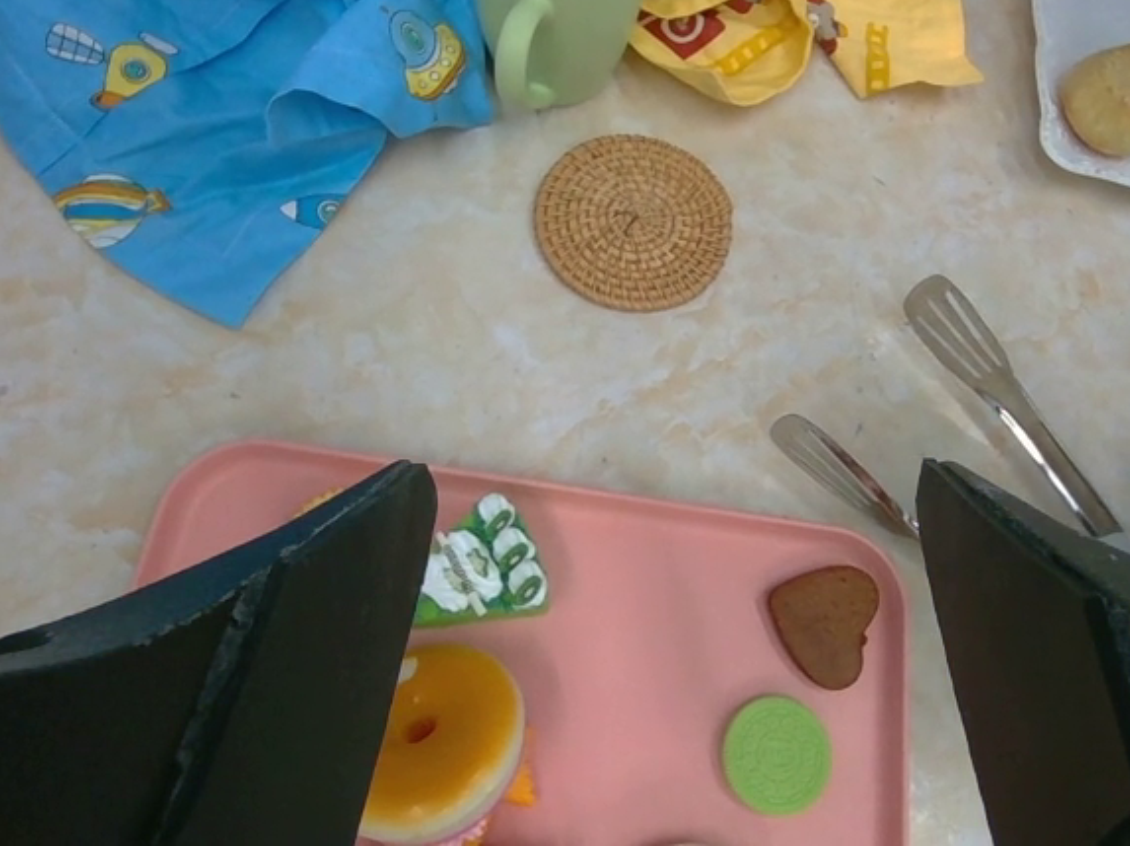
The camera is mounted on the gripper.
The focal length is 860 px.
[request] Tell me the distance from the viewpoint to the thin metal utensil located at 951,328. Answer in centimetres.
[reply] 43.5
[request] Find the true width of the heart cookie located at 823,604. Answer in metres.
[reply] 0.043
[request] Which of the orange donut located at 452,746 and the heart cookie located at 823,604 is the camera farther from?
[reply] heart cookie
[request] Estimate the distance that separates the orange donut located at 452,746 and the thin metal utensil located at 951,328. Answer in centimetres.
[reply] 30.3
